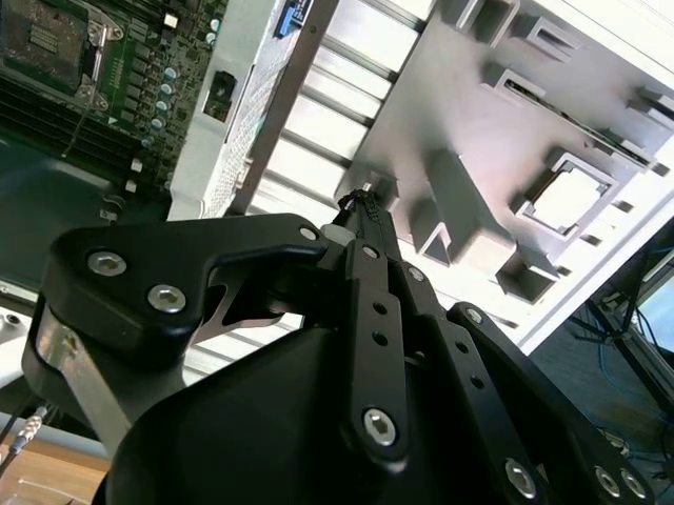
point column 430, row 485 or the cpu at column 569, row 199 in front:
point column 430, row 485
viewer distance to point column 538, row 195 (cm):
35.0
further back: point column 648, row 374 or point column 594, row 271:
point column 648, row 374
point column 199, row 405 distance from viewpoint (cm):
6.3
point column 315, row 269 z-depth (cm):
11.3
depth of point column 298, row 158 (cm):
36.1
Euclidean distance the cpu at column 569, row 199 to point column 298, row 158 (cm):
23.1
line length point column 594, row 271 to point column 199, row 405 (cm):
44.6
